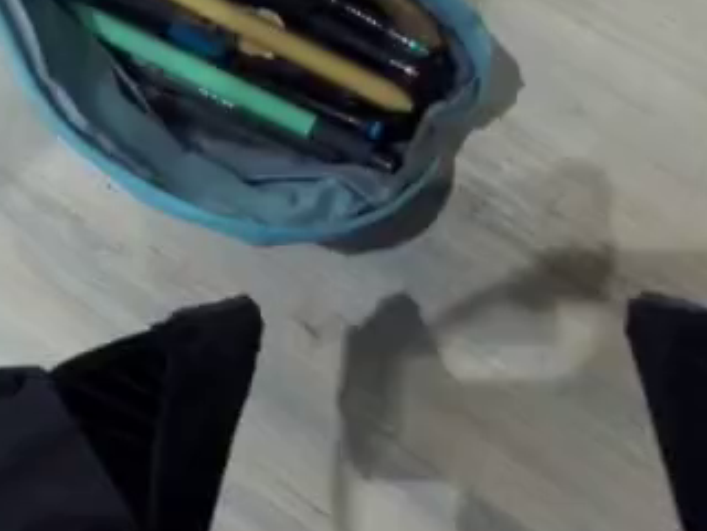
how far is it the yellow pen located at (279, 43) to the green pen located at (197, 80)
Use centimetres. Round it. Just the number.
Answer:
3
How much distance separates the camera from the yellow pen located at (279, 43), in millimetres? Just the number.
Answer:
314
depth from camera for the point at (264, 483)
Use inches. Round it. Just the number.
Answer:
14
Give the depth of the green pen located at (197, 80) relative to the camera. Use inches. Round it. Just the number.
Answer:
12
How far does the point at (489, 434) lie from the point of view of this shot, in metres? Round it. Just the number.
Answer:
0.33
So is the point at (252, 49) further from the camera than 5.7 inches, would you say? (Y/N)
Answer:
Y
